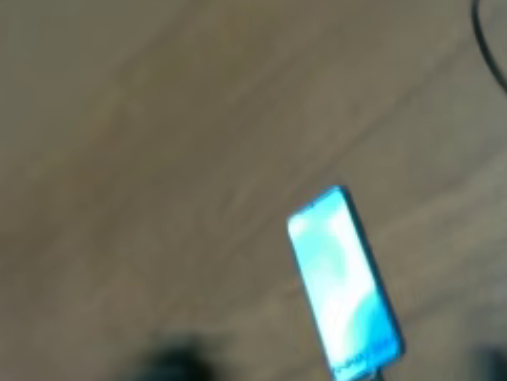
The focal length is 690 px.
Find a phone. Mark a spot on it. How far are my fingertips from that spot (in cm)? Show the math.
Where the fingertips would meet: pixel (345, 374), depth ≈ 9.5 cm
Phone: pixel (337, 270), depth ≈ 60.3 cm
Forward = object depth - fingertip depth = 60.3 - 9.5 = 50.8 cm
Right of the fingertips ≈ -0.8 cm
Down from the fingertips ≈ 9.5 cm
Total distance = √(forward² + right² + down²) = √(50.8² + (-0.8)² + 9.5²) = 51.7 cm
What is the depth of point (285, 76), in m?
0.709
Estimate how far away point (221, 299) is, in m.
0.693
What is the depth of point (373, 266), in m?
0.585
